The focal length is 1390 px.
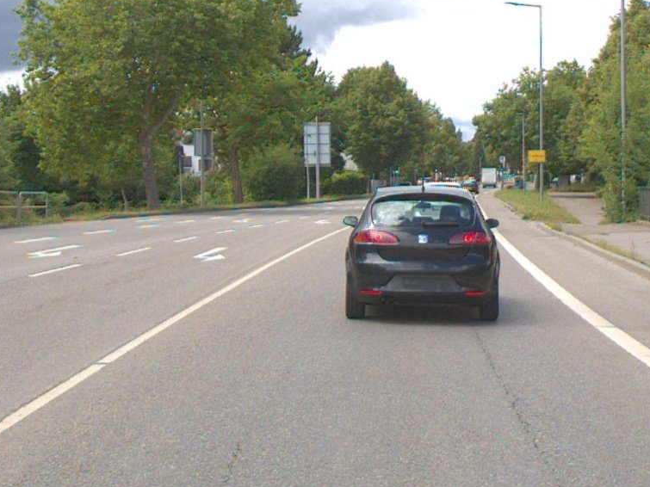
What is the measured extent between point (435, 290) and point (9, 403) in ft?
19.3

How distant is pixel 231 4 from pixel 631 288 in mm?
46185

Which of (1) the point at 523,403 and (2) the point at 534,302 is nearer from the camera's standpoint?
(1) the point at 523,403

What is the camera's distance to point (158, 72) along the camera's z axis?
6521 cm

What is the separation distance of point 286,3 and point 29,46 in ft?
41.2

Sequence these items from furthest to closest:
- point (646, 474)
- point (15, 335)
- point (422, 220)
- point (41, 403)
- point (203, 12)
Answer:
point (203, 12) → point (422, 220) → point (15, 335) → point (41, 403) → point (646, 474)

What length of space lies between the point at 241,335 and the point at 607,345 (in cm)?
356

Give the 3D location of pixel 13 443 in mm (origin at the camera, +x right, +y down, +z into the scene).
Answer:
(-1786, 1096, 8181)

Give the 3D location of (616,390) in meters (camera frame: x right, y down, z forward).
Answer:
(2.19, 1.05, 10.37)

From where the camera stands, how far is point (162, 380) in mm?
10749

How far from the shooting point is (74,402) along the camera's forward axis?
9.69 metres

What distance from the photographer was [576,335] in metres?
14.1

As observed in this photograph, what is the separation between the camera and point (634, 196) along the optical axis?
44.9 m

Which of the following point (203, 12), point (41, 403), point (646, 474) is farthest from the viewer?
point (203, 12)

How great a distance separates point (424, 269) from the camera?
570 inches

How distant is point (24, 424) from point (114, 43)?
5439 centimetres

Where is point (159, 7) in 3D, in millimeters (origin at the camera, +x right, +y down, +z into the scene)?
(-7529, -10276, 63641)

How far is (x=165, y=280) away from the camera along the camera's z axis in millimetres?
20928

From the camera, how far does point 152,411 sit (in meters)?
9.28

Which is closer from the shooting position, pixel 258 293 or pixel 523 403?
pixel 523 403

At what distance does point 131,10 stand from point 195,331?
5049 centimetres

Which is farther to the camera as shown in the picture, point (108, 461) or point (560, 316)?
point (560, 316)

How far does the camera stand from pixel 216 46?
64.6 metres
